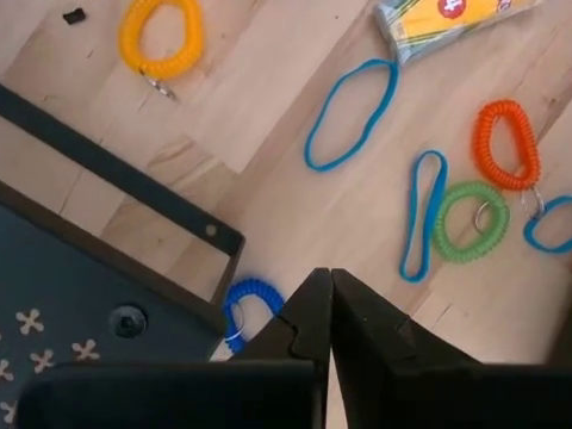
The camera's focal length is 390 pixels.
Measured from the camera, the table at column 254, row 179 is 233 mm away.
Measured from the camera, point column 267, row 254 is 239 mm away.
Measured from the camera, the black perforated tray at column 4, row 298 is 99 mm away.
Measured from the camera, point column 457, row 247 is 242 mm away.
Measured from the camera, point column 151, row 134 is 228 mm away.
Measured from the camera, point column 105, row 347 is 102 mm away.
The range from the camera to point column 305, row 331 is 67 mm.
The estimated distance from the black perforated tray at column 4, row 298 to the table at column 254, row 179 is 150 mm.
